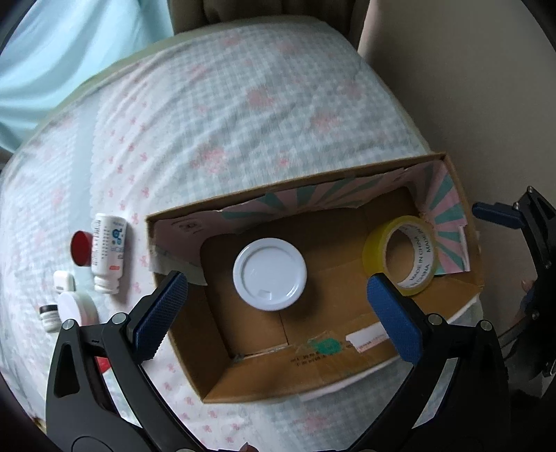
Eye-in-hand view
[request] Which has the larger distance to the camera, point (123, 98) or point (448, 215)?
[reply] point (123, 98)
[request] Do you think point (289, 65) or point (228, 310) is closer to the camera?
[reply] point (228, 310)
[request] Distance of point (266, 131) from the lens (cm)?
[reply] 28.8
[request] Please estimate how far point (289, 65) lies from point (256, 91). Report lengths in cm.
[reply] 9.6
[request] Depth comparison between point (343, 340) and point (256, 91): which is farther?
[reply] point (256, 91)
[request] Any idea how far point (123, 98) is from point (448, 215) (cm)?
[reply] 57.4
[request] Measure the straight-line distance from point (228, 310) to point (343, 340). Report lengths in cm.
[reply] 13.3
